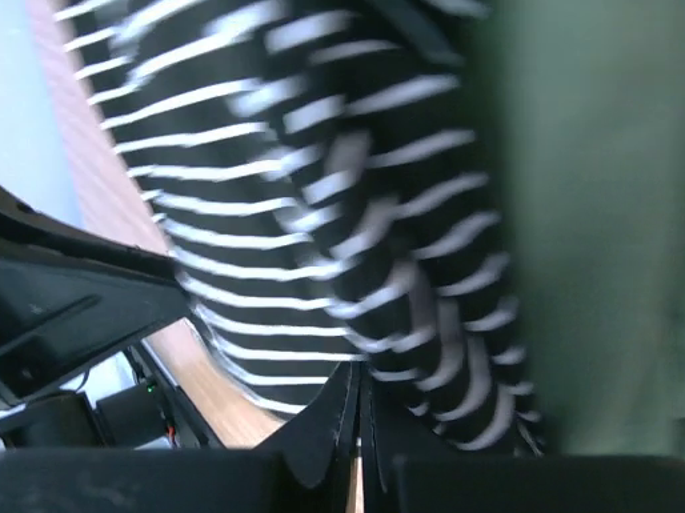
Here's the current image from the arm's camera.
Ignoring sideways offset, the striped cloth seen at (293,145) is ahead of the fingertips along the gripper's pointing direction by 0.010 m.
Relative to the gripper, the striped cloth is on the left.
